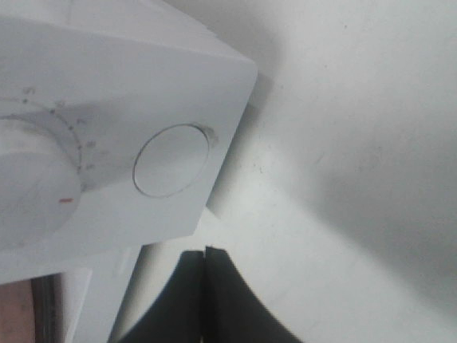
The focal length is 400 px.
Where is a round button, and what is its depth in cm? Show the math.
Pixel: (171, 159)
Edges: (137, 186), (205, 135)
Size in pixels = √((205 − 137)² + (186 − 135)²) = 85 px
Real size ≈ 3.5 cm
Distance = focal length × real size / size in pixels = 400 × 3.5 / 85 = 16.5 cm
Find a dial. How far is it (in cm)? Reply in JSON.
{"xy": [6, 192], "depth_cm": 11.2}
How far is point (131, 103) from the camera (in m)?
0.137
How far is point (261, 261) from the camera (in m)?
0.188
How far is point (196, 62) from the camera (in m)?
0.144
